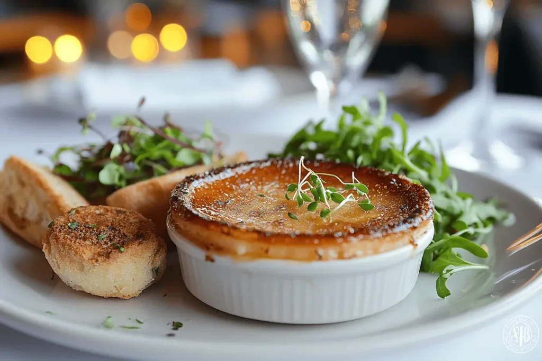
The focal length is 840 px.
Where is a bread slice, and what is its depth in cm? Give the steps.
Location: (160, 193)
Opposite edges: (108, 205), (245, 154)
Apparent size = sqrt((245 - 108)**2 + (205 - 154)**2) = 146 px
Real size ~ 7.5 cm
Depth = focal length * real size / apparent size = 840 * 7.5 / 146 = 43.2 cm
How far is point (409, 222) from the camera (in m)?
0.355
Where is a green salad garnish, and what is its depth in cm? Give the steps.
Location: (416, 166)
Opposite edges: (310, 121), (486, 251)
Apparent size = sqrt((486 - 310)**2 + (251 - 121)**2) = 219 px
Real size ~ 11.9 cm
Depth = focal length * real size / apparent size = 840 * 11.9 / 219 = 45.6 cm
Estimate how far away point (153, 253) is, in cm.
36.9
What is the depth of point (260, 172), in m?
0.421
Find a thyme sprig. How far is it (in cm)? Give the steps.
Location: (325, 192)
Opposite edges: (288, 186), (370, 200)
Apparent size = sqrt((370 - 288)**2 + (200 - 186)**2) = 83 px
Real size ~ 3.8 cm
Depth = focal length * real size / apparent size = 840 * 3.8 / 83 = 38.5 cm
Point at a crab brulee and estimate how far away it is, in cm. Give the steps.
Location: (299, 239)
Opposite edges: (170, 234), (430, 241)
Apparent size = sqrt((430 - 170)**2 + (241 - 234)**2) = 260 px
Real size ~ 11.0 cm
Depth = focal length * real size / apparent size = 840 * 11.0 / 260 = 35.5 cm
